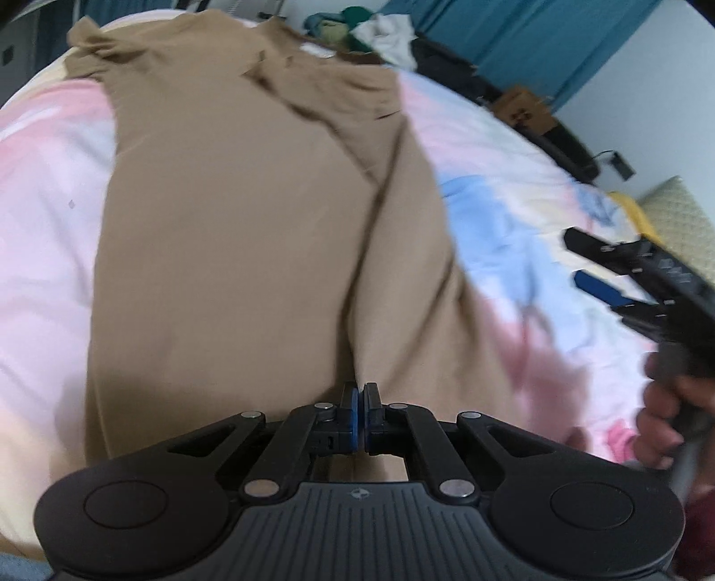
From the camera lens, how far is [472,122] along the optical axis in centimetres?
60.9

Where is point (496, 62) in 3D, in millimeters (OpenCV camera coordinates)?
(810, -1486, 1445)

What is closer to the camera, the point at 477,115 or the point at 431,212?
the point at 431,212

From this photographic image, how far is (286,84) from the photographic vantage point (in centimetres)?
30.5

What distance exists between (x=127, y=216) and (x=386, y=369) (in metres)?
0.181

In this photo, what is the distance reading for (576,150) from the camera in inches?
59.02

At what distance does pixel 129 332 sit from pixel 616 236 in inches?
51.54

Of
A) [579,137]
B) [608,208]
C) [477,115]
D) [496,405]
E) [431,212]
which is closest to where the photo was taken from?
[496,405]

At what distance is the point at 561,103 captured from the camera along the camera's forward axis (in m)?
1.678

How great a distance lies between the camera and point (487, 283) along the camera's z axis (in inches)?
12.03

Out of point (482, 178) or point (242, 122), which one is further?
point (482, 178)

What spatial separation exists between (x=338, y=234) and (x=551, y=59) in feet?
7.478

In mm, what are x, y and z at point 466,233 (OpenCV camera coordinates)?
(112, -84, 334)

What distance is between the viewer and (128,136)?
188 mm

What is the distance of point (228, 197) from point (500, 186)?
0.446 m

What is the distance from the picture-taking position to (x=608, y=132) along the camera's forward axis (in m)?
1.407

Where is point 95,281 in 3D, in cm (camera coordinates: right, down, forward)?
(-14.4, -1.7, 14.0)

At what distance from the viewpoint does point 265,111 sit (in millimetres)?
268

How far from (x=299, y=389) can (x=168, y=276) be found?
0.097 m

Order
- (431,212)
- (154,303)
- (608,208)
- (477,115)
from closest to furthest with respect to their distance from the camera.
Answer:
(154,303)
(431,212)
(477,115)
(608,208)

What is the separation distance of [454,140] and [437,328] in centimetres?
42.8

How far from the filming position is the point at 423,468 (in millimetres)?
68

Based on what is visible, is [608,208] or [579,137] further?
[579,137]
